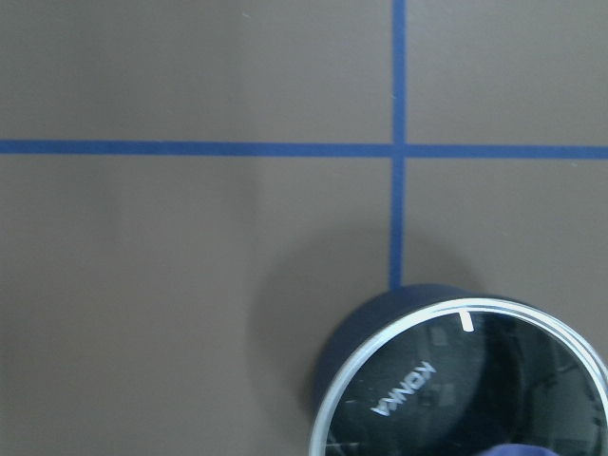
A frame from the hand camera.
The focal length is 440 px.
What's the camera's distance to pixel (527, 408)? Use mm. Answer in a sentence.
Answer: The camera sees pixel (527, 408) at a depth of 325mm.
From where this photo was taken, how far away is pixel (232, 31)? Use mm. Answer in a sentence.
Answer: From the lens, pixel (232, 31) is about 322mm away.
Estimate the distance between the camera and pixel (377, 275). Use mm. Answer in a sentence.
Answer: The camera's distance to pixel (377, 275) comes out to 330mm.
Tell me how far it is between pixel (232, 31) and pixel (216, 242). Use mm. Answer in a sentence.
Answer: Pixel (232, 31) and pixel (216, 242) sit about 155mm from each other.
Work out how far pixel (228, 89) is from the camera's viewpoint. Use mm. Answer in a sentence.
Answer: The estimated depth of pixel (228, 89) from the camera is 323mm.
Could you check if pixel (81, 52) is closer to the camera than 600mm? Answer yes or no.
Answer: Yes
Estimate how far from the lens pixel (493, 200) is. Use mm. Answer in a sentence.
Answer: From the lens, pixel (493, 200) is about 331mm away.
